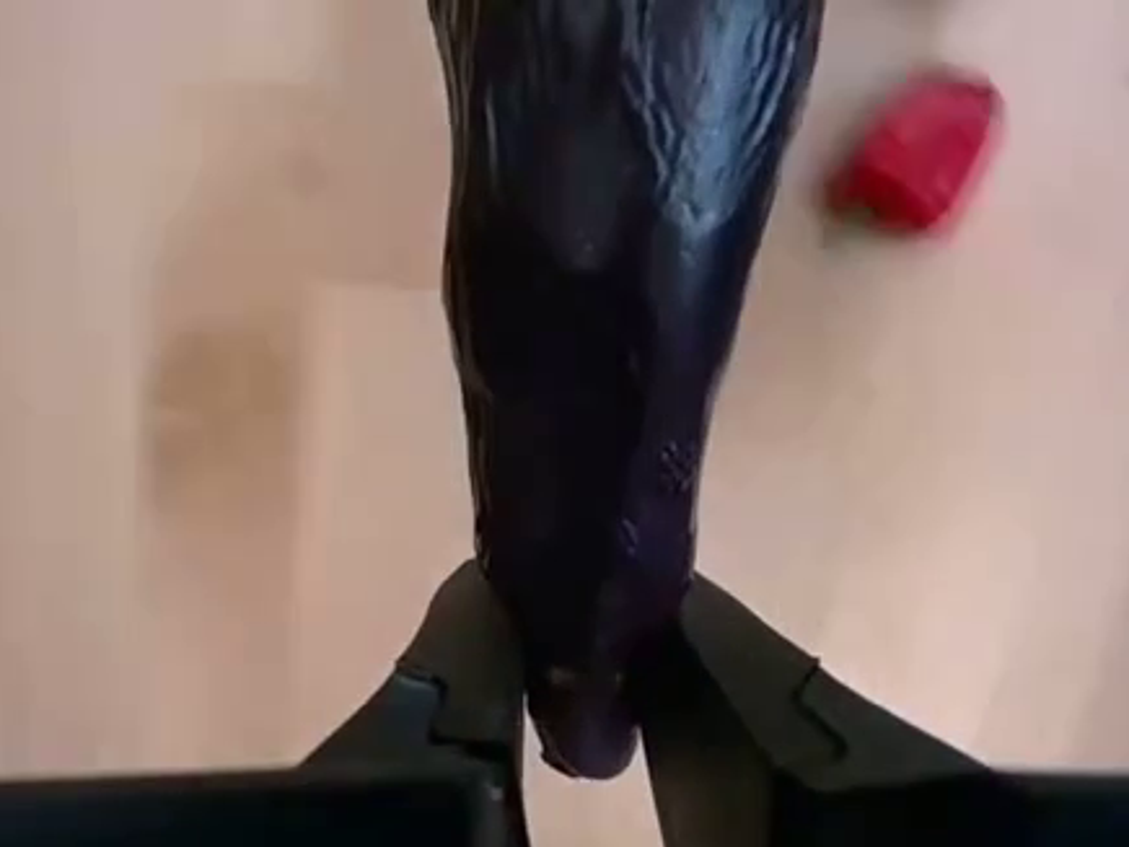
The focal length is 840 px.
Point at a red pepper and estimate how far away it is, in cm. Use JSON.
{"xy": [910, 172], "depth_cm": 16.8}
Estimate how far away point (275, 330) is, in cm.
22.4
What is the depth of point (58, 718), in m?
0.262
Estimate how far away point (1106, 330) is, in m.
0.189
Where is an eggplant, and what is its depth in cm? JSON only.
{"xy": [622, 99], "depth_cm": 6.3}
